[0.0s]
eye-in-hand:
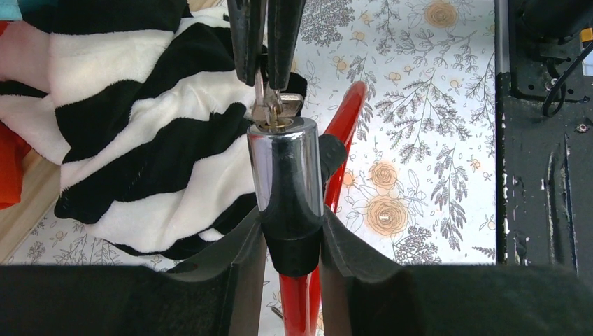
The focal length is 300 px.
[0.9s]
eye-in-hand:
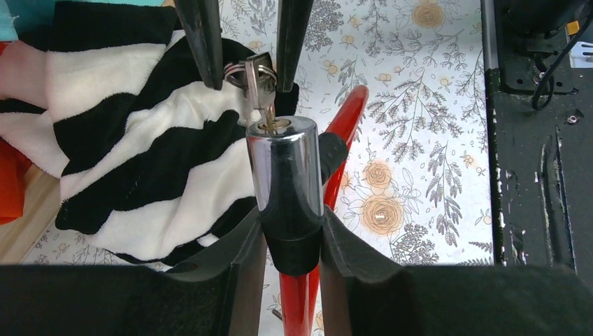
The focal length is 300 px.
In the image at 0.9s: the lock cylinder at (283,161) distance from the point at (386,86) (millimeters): 291
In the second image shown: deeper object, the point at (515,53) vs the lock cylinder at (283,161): point at (515,53)
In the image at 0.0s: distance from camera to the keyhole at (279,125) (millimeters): 101
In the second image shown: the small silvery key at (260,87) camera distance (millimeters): 98
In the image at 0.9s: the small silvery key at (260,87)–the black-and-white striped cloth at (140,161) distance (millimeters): 186
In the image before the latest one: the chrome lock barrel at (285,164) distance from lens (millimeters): 97
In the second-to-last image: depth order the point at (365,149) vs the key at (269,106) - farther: point at (365,149)
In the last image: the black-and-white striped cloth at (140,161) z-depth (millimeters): 242
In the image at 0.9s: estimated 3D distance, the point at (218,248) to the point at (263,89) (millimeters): 52
